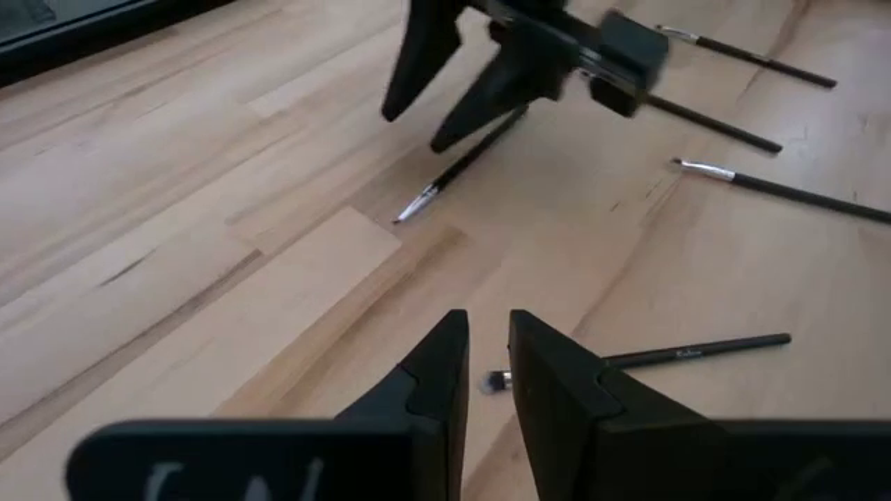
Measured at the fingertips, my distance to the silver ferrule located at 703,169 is twenty-three centimetres.
